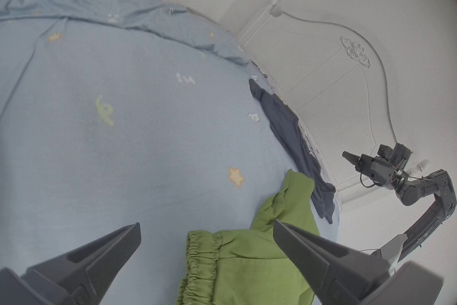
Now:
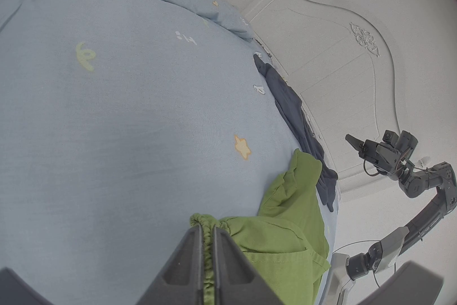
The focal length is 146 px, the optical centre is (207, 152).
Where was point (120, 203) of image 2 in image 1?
[144, 228]
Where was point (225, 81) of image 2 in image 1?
[220, 116]
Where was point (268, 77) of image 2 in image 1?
[263, 101]
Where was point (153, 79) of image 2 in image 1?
[160, 127]
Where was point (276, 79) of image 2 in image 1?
[270, 103]
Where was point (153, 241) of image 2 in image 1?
[167, 253]
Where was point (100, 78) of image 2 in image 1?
[119, 132]
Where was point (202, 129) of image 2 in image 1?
[201, 166]
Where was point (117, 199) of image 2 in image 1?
[142, 225]
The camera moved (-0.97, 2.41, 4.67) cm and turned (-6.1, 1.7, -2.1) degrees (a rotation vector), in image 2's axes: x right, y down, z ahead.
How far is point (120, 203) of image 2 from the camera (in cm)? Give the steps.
Match in image 1: (144, 228)
Lens distortion: too large to triangulate
Depth ≈ 9.1 cm
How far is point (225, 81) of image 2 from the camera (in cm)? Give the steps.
Match in image 1: (220, 116)
Lens distortion: too large to triangulate
Depth ≈ 26.1 cm
